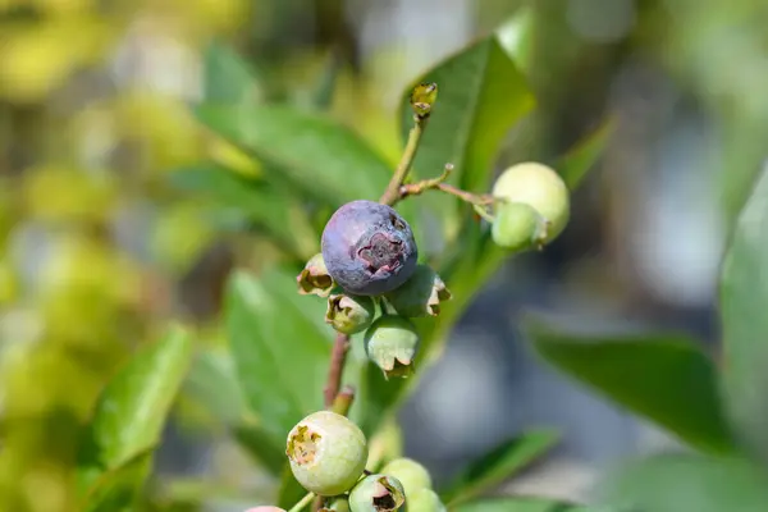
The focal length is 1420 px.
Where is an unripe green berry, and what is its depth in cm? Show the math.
Position in the image: (327, 453)
Opposite edges: (314, 412), (339, 493)
Size in the image = √((339 - 314)² + (493 - 412)²) = 85 px
Real size ≈ 1.2 cm
Depth = focal length × real size / size in the image = 1420 × 1.2 / 85 = 20.0 cm
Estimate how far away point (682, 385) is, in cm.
30.5
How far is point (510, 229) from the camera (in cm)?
22.7
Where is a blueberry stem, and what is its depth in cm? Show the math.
Position in the image: (405, 161)
Opposite edges: (387, 204), (424, 115)
Size in the image = √((424 - 387)² + (204 - 115)²) = 96 px
Real size ≈ 1.4 cm
Depth = focal length × real size / size in the image = 1420 × 1.4 / 96 = 20.7 cm
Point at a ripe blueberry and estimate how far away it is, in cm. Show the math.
Position in the image: (369, 248)
Opposite edges: (333, 214), (403, 282)
Size in the image = √((403 - 333)² + (282 - 214)²) = 98 px
Real size ≈ 1.4 cm
Depth = focal length × real size / size in the image = 1420 × 1.4 / 98 = 20.3 cm
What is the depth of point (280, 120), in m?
0.292
